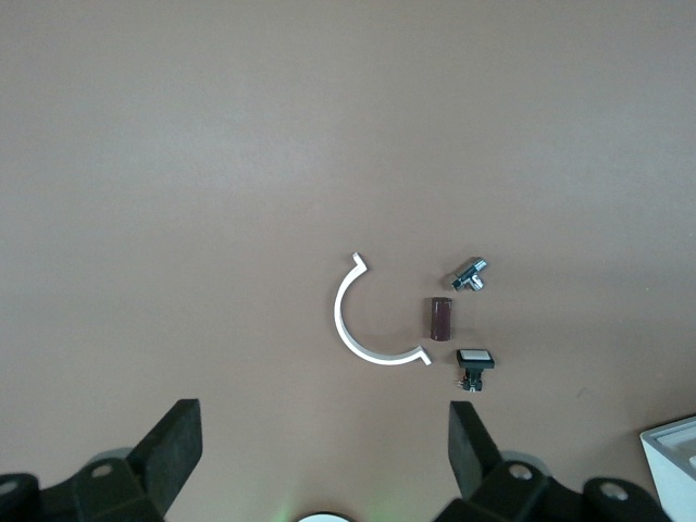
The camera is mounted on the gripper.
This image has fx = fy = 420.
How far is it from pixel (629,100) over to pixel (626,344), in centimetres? 35.5 cm
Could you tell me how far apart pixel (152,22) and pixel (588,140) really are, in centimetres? 64.4 cm
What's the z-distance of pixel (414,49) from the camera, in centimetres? 58.5 cm
